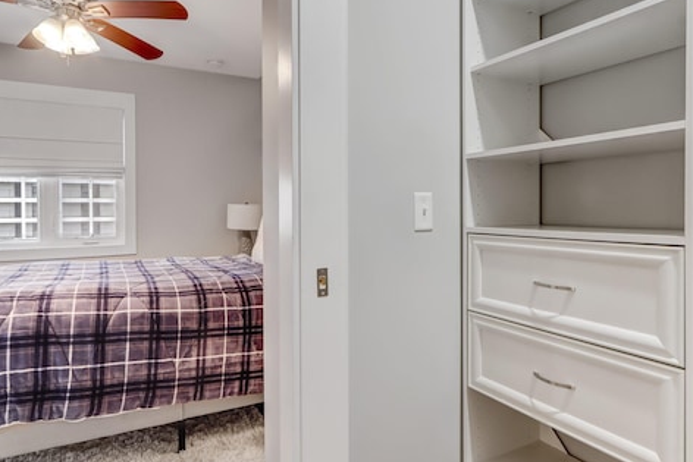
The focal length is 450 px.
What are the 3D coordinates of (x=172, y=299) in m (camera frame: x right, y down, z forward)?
(-0.81, 0.32, 2.06)

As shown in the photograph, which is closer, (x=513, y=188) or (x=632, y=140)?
(x=632, y=140)

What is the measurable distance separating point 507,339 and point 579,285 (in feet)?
0.94

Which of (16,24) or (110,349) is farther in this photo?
(16,24)

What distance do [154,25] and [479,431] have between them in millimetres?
3229

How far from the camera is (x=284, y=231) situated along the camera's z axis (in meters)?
1.16

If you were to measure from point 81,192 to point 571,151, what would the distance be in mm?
3917

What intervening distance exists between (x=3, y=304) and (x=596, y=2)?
8.16 feet

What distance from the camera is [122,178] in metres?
3.90

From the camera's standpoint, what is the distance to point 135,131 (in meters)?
3.92

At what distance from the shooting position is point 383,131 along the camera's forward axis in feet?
4.26

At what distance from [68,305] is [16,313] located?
19 cm

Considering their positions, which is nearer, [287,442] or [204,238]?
[287,442]

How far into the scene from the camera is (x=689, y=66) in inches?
38.0

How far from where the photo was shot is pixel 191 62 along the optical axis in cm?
392

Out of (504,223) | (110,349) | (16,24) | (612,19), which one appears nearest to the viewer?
(612,19)

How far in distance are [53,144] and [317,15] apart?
11.3 ft

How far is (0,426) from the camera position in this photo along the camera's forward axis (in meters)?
1.76

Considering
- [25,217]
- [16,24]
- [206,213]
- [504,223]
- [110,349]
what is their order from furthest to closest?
1. [206,213]
2. [25,217]
3. [16,24]
4. [110,349]
5. [504,223]

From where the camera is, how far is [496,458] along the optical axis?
1573mm

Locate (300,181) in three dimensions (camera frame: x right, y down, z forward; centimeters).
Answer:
(-12, -13, 112)

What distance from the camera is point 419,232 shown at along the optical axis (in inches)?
54.4

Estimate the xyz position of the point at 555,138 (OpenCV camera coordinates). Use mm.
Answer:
(734, -329, 1603)
